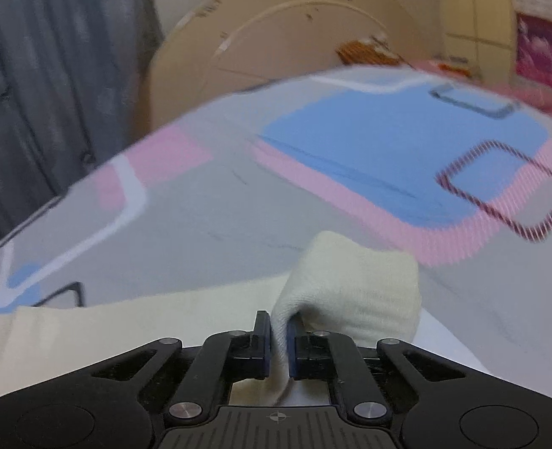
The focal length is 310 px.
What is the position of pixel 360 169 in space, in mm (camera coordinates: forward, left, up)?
(263, -73, 48)

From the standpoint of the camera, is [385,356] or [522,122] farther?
[522,122]

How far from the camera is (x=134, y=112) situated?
108.4 cm

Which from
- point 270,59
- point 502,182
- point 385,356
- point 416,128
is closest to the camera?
point 385,356

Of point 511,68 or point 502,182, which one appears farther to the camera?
point 511,68

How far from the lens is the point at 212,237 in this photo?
247mm

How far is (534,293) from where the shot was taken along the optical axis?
13.8cm

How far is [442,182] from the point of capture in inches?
8.85

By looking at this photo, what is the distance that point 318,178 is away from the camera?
27.0 cm

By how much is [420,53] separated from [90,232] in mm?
2131

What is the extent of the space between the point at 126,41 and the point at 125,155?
80.2cm

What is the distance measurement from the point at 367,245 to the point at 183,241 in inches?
5.82

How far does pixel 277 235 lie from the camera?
230 millimetres

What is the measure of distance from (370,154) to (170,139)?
0.294 meters

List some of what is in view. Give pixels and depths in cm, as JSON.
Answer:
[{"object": "sleeve", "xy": [130, 323], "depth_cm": 19.8}]

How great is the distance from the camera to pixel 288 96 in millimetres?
435

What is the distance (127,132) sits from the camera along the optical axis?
1.096 meters

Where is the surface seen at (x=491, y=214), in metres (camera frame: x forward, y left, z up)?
(0.190, -0.157, 0.010)
